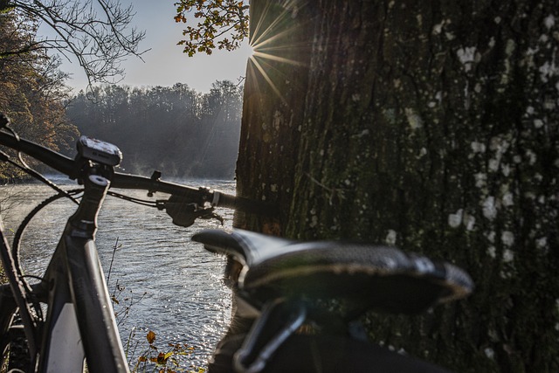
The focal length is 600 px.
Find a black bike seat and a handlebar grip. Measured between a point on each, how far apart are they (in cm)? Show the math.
Black bike seat: at (339, 272), depth ≈ 54.3 cm
Handlebar grip: at (245, 204), depth ≈ 99.3 cm
Difference in the image plane ≈ 11.9 cm
Depth difference = 99.3 - 54.3 = 45.0 cm
Straight-line distance = √(difference in the image plane² + depth difference²) = √(11.9² + 45.0²) = 46.5 cm
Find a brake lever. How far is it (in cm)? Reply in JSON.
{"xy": [186, 211], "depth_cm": 106.2}
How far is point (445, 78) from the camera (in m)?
0.787
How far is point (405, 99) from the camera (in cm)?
80.6
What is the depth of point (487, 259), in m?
0.766
